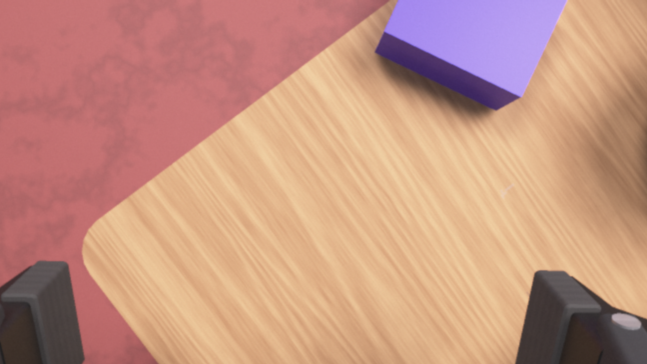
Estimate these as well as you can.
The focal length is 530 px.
What is the depth value of the block? (Unit: inches)
5.8 inches

teleop check: sideways distance from claw to the block? (Unit: inches)
1.8 inches right

